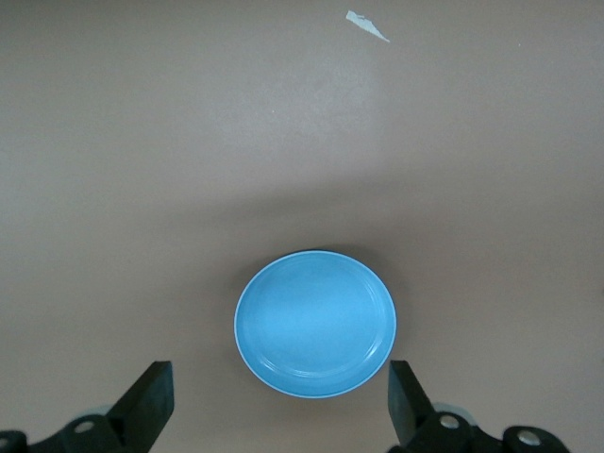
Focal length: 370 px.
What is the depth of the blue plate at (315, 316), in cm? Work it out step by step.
True size: about 19.9 cm
Opposite edges: (234, 324), (395, 324)
Size in pixels = 395 - 234 = 161 px
Distance from the camera = focal length * true size / size in pixels = 370 * 19.9 / 161 = 45.7 cm
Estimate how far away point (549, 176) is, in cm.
43.7
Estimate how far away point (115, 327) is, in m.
0.475
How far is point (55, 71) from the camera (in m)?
0.408
